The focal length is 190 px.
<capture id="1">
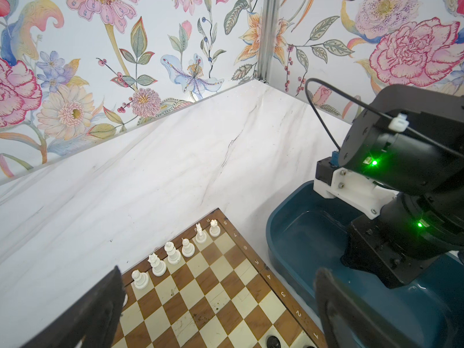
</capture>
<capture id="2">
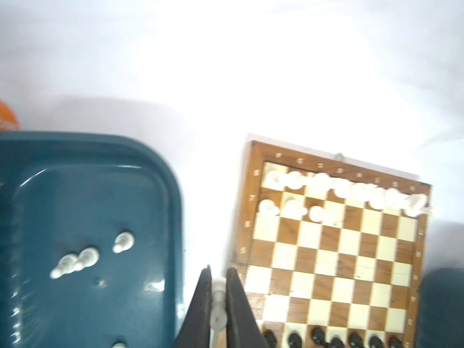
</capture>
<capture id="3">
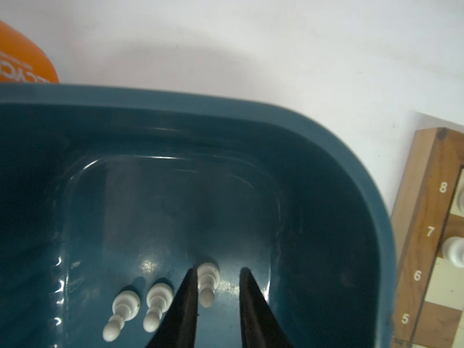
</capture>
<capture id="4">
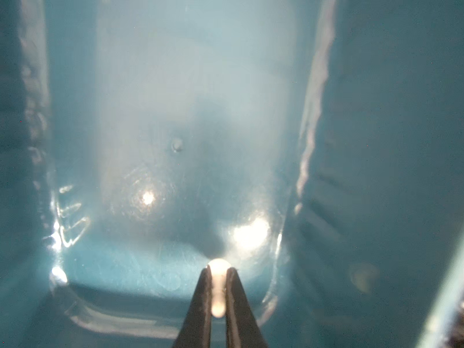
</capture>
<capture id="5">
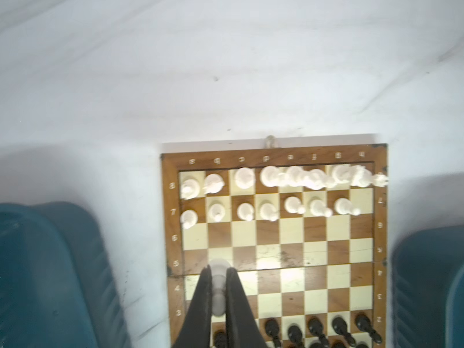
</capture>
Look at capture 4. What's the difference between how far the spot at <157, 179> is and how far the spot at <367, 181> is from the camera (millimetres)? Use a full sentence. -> The difference in camera distance, the spot at <157, 179> minus the spot at <367, 181>, is 27 millimetres.
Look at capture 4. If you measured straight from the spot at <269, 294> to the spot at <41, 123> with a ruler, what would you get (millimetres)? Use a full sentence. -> The real-world distance between the spot at <269, 294> and the spot at <41, 123> is approximately 152 millimetres.
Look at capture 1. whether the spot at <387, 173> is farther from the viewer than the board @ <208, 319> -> No
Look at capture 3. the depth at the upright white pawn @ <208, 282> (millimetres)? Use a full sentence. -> The range from the camera to the upright white pawn @ <208, 282> is 120 millimetres.
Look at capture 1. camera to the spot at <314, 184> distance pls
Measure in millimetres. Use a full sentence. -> Looking through the camera, the spot at <314, 184> is about 302 millimetres away.
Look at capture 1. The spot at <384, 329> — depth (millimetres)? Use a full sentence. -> The camera is separated from the spot at <384, 329> by 65 millimetres.
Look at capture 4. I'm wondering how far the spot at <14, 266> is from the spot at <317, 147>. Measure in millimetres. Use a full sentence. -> The 3D distance between the spot at <317, 147> and the spot at <14, 266> comes to 158 millimetres.
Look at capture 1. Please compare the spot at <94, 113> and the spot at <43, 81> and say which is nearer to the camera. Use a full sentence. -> Comparing how far the spot at <94, 113> and the spot at <43, 81> are from the camera, the nearer is the spot at <43, 81>.
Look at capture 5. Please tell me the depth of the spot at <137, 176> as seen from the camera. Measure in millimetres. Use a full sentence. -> Seen from the camera, the spot at <137, 176> lies at a depth of 206 millimetres.
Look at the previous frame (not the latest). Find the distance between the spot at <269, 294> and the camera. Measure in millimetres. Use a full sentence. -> Relative to the camera, the spot at <269, 294> sits at a depth of 124 millimetres.
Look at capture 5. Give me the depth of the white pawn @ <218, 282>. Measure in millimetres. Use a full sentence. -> The estimated depth of the white pawn @ <218, 282> from the camera is 86 millimetres.
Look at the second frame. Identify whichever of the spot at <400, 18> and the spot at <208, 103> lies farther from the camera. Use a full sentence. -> Between the spot at <400, 18> and the spot at <208, 103>, the object deeper in the scene is the spot at <400, 18>.
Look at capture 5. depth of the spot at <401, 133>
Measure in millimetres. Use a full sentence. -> Relative to the camera, the spot at <401, 133> sits at a depth of 236 millimetres.
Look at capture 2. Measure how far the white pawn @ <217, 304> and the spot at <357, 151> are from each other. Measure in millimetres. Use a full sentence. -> The estimated distance from the spot at <357, 151> to the white pawn @ <217, 304> is 252 millimetres.
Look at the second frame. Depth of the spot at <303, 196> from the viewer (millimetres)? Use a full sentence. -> The camera sees the spot at <303, 196> at a depth of 220 millimetres.
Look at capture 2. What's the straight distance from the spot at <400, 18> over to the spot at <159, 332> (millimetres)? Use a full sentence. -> The 3D distance between the spot at <400, 18> and the spot at <159, 332> comes to 464 millimetres.
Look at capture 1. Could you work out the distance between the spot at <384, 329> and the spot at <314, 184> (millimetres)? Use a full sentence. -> The real-world distance between the spot at <384, 329> and the spot at <314, 184> is approximately 251 millimetres.
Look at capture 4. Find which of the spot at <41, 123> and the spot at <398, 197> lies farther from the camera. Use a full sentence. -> Comparing how far the spot at <41, 123> and the spot at <398, 197> are from the camera, the farther is the spot at <41, 123>.
